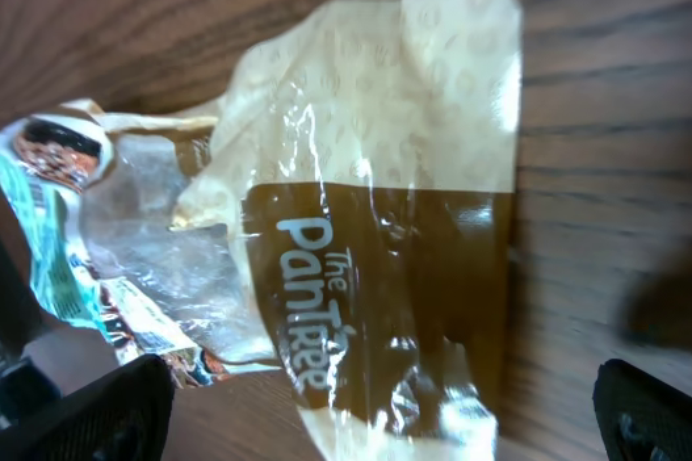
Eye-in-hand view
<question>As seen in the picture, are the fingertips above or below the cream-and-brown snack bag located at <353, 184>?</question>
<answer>Below</answer>
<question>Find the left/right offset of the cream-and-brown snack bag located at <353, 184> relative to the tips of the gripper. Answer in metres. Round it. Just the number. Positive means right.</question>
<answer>-0.01</answer>
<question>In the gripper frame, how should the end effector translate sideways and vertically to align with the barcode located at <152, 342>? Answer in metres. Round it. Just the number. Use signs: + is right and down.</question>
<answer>-0.11, 0.06</answer>
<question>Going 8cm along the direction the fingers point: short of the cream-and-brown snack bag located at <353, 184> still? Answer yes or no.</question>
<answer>No</answer>
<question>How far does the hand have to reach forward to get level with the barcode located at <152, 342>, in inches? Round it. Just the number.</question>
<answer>3</answer>
